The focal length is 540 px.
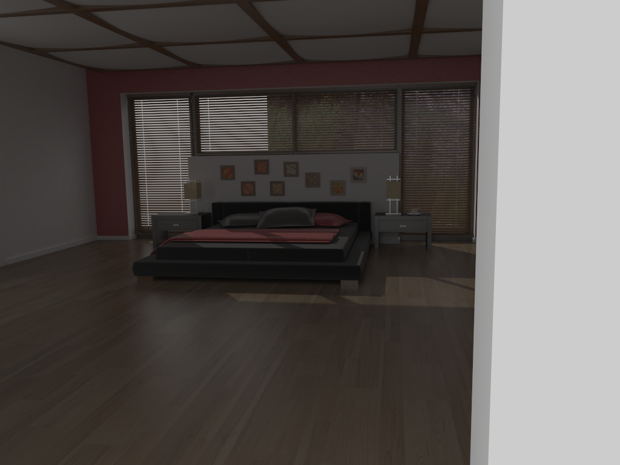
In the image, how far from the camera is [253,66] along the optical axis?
725 cm

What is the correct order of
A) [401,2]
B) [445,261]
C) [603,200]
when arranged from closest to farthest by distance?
1. [603,200]
2. [401,2]
3. [445,261]

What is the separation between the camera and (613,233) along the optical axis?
0.83m

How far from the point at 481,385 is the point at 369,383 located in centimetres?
182

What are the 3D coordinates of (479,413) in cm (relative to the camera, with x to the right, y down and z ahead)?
(32, 34, 100)

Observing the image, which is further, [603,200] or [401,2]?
[401,2]

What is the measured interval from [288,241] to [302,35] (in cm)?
209

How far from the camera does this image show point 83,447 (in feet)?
7.13

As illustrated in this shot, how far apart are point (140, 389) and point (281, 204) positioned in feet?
15.2

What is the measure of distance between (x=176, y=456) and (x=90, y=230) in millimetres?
6338

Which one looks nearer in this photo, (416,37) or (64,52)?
(416,37)

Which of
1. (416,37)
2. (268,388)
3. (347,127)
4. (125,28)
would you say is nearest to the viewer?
(268,388)

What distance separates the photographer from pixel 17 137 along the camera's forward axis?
246 inches

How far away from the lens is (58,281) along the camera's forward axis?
5.19m

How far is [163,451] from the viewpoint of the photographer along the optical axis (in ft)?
6.99

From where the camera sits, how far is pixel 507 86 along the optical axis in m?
0.83

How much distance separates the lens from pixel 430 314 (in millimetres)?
3931

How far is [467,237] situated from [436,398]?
5.06m

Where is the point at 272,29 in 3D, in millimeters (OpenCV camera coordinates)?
(-352, -1923, 5082)

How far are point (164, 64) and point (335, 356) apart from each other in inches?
199

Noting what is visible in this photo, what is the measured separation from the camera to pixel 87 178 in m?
7.68

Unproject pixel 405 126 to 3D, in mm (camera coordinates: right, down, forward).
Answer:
(1285, -1424, 7238)
